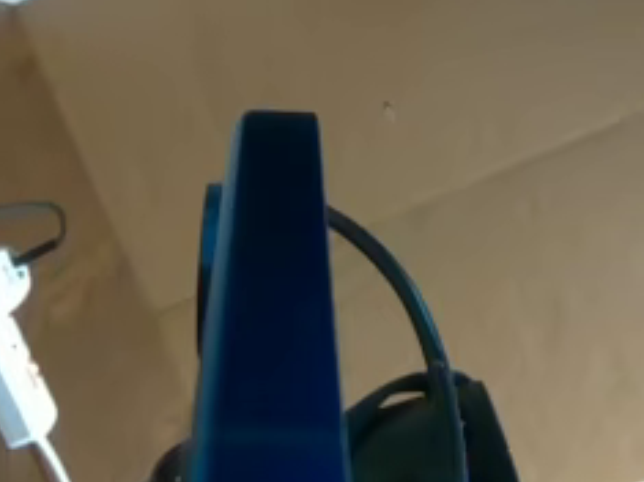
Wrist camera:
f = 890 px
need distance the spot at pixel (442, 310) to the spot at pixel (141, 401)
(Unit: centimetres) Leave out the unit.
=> 36.1
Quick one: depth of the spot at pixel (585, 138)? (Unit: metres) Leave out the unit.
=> 0.998
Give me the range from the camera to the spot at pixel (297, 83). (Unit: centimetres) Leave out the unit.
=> 101.8
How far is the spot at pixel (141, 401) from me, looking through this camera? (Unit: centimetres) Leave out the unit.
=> 95.6
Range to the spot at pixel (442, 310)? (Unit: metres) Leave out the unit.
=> 1.052
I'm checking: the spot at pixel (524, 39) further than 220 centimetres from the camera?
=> No.
